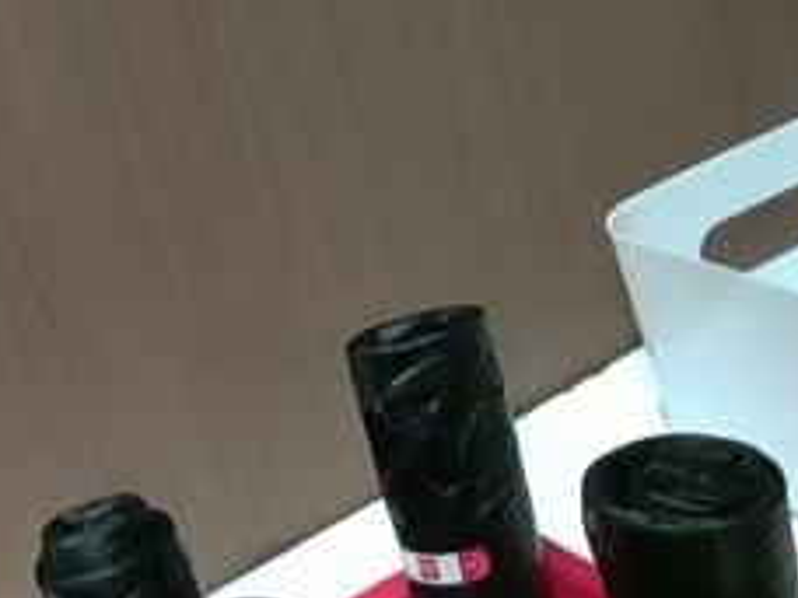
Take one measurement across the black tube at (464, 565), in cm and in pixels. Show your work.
True size ≈ 4.4 cm
Opposite edges: (410, 581), (542, 544)
Size in pixels = √((542 - 410)² + (581 - 544)²) = 137 px
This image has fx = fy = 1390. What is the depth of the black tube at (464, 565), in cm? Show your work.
Distance from the camera = focal length · true size / size in pixels = 1390 · 4.4 / 137 = 44.6 cm
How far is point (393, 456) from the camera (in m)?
0.422
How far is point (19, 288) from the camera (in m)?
0.570
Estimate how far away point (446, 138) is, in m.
0.652
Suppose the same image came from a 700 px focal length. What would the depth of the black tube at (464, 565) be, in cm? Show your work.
Distance from the camera = focal length · true size / size in pixels = 700 · 4.4 / 137 = 22.5 cm
